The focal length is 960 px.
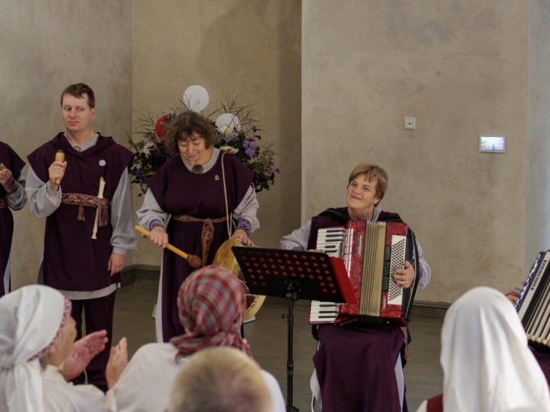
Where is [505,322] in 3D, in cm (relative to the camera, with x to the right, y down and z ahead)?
(54, 27, 226)

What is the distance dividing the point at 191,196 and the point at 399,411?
1510 millimetres

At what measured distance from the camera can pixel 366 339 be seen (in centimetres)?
455

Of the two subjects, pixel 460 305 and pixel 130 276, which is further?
pixel 130 276

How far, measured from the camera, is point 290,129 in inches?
309

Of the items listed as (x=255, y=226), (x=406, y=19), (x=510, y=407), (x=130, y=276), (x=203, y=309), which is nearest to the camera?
(x=510, y=407)

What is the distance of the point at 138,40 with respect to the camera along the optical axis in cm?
814

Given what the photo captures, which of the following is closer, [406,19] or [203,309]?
[203,309]

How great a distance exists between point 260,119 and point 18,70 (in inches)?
80.3

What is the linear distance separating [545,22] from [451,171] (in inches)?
50.6

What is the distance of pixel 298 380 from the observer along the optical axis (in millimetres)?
5525

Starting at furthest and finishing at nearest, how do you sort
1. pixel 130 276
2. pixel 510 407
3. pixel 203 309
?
pixel 130 276
pixel 203 309
pixel 510 407

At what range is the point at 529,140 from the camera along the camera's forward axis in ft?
21.7

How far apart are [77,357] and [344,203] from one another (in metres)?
4.08

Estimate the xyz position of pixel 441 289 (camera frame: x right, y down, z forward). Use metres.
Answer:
(1.19, 0.59, 6.89)

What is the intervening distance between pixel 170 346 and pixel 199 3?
5.61 metres

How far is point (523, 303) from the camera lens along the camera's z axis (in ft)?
13.1

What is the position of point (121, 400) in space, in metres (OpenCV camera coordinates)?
(-0.42, 0.54, 2.70)

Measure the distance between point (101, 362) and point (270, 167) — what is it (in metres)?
2.10

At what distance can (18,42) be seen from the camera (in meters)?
6.70

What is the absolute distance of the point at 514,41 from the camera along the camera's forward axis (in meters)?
6.53

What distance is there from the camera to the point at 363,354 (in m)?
4.57

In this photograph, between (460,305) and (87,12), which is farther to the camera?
(87,12)
